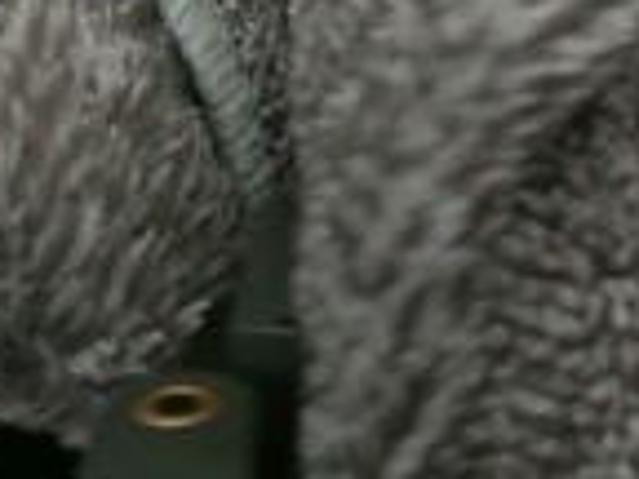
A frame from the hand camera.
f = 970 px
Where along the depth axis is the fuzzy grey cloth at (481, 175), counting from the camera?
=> 70 mm
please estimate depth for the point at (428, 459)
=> 70 mm
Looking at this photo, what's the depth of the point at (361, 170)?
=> 73 mm
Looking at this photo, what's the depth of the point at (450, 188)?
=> 70 mm
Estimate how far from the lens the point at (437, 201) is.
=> 70 mm
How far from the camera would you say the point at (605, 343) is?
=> 73 mm
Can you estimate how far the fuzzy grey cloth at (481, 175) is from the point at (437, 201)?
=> 4 mm
